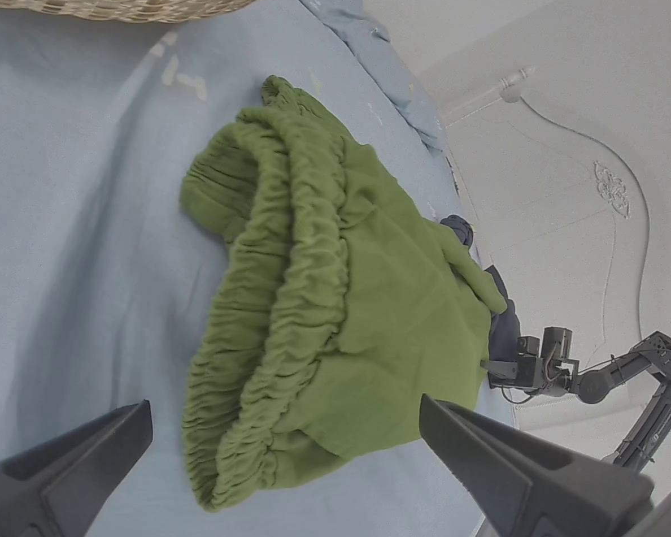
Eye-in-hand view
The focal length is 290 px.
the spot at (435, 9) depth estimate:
1271 mm.
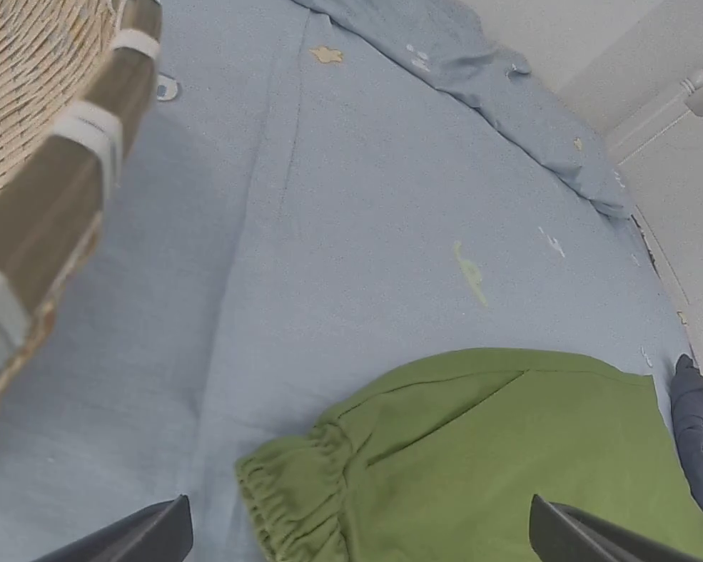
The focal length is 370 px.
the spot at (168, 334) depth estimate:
117 mm.
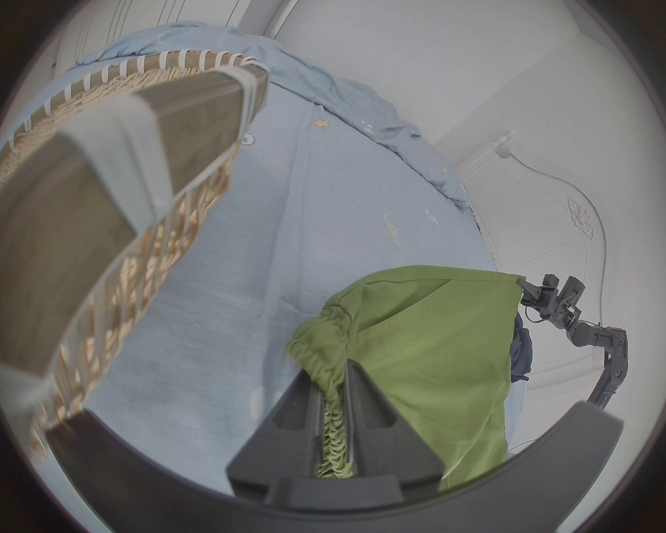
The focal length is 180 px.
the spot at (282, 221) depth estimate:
140 mm.
